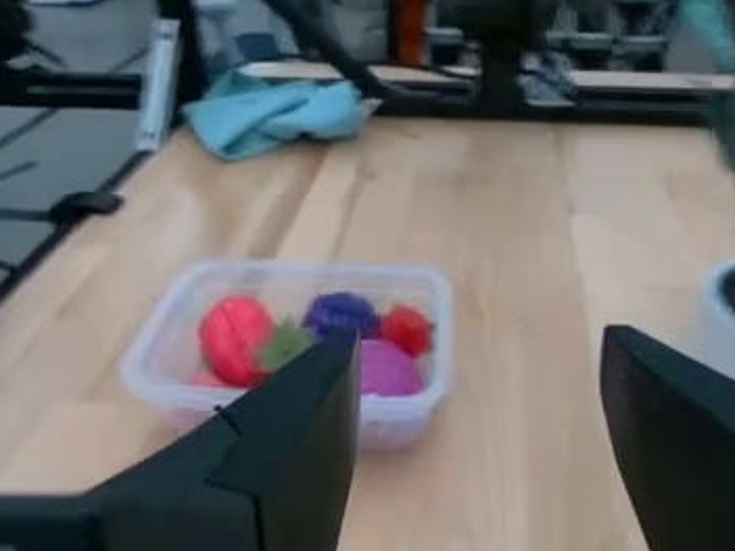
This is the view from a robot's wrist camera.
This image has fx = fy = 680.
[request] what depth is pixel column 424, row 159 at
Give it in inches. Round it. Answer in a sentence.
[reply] I'd estimate 27 in.
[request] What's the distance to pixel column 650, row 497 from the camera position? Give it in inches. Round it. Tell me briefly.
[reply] Roughly 3 in.
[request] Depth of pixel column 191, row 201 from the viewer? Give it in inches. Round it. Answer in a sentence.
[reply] I'd say 25 in.
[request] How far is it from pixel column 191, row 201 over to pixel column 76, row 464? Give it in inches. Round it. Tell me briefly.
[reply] Around 12 in, point to point.
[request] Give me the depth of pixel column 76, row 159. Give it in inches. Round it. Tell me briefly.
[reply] Around 110 in.
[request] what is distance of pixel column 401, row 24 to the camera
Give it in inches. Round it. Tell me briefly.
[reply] 109 in or so.
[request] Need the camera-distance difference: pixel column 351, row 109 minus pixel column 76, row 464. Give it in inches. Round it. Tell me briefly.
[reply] 13 in more distance.
